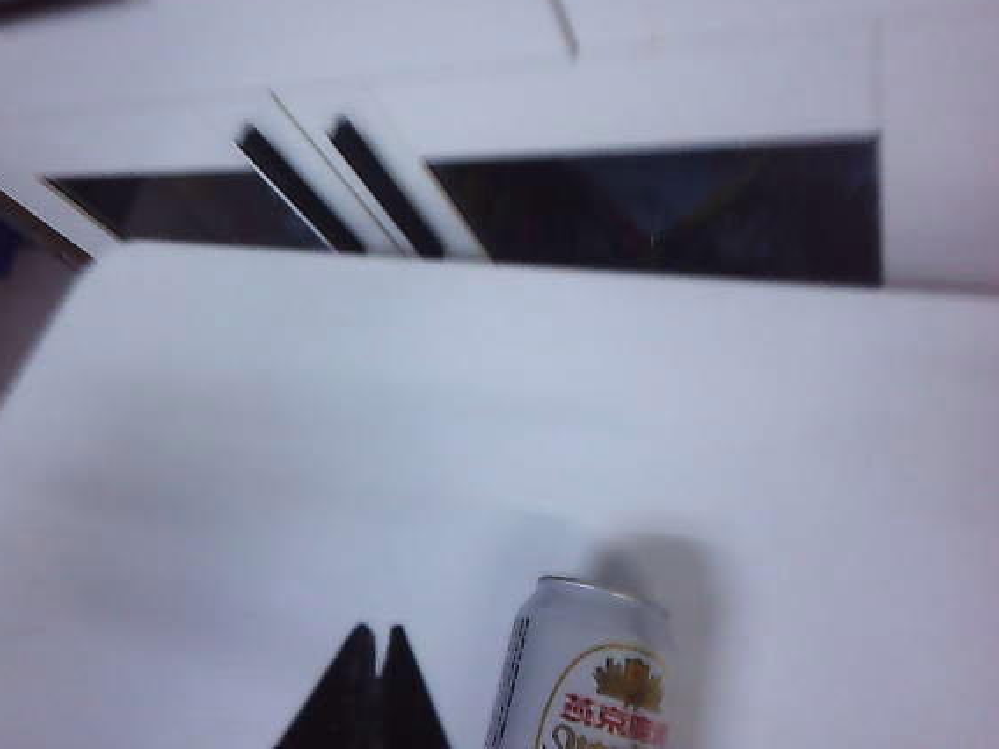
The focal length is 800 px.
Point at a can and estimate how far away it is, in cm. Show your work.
Location: (583, 686)
Opposite edges: (505, 661), (666, 668)
Span in pixels = sqrt((666 - 505)**2 + (668 - 661)**2) = 161 px
Physical span ~ 5.9 cm
Depth = focal length * physical span / span in pixels = 800 * 5.9 / 161 = 29.3 cm
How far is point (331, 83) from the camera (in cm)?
47.0
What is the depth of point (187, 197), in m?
0.667
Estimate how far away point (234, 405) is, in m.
0.519
